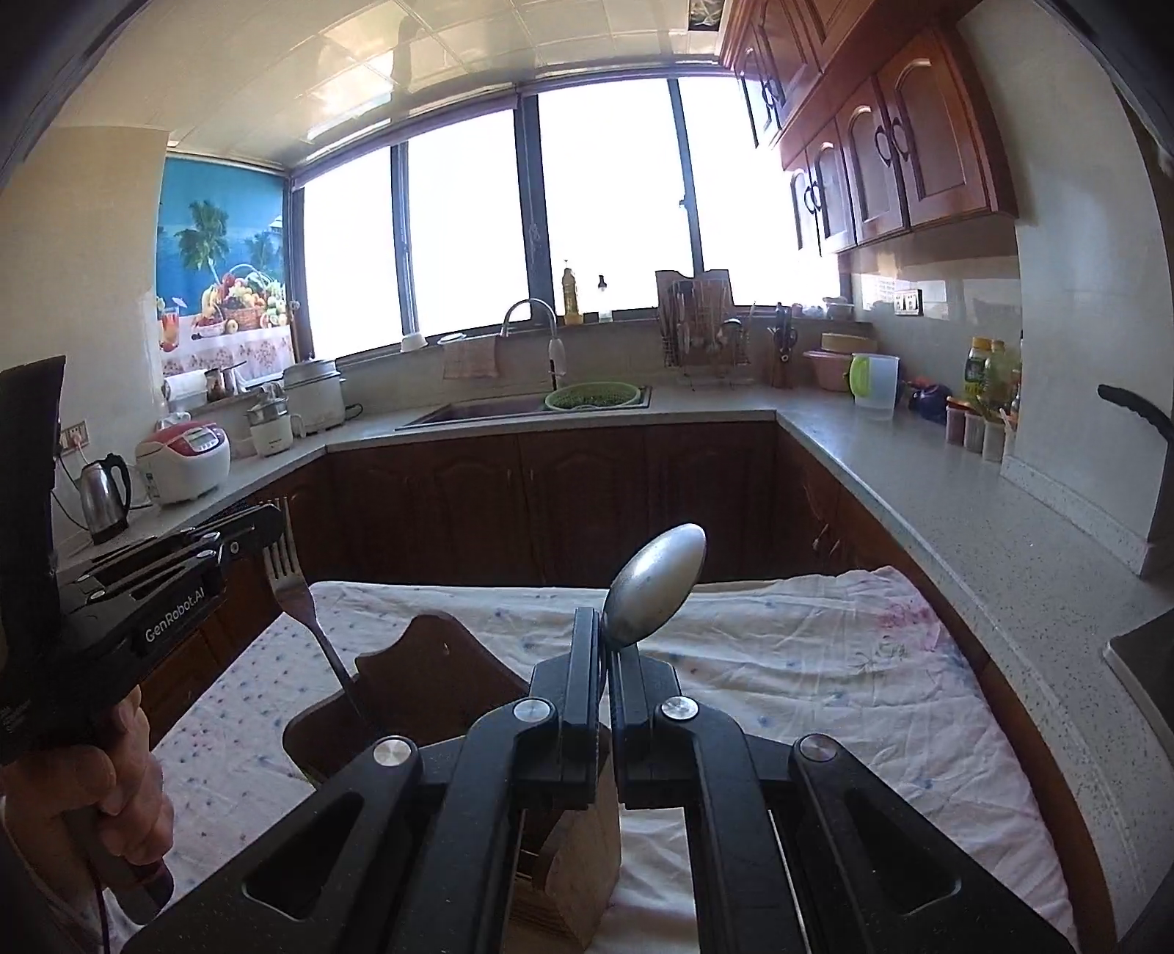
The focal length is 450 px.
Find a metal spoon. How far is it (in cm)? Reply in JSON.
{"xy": [658, 577], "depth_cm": 10.4}
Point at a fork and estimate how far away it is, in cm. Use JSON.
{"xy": [283, 568], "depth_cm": 18.3}
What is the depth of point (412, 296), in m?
1.83
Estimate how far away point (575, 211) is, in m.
1.62
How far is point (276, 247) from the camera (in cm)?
160.3
